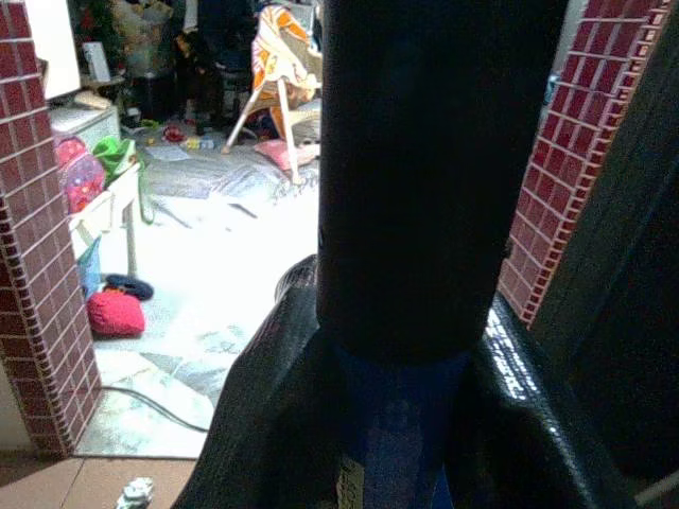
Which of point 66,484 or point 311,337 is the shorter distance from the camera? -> Point 311,337
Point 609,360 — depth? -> About 859 mm
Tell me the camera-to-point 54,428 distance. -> About 845 mm
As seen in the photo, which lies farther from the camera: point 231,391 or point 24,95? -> Point 24,95
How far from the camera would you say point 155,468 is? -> About 893 mm
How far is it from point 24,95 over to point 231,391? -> About 793 mm
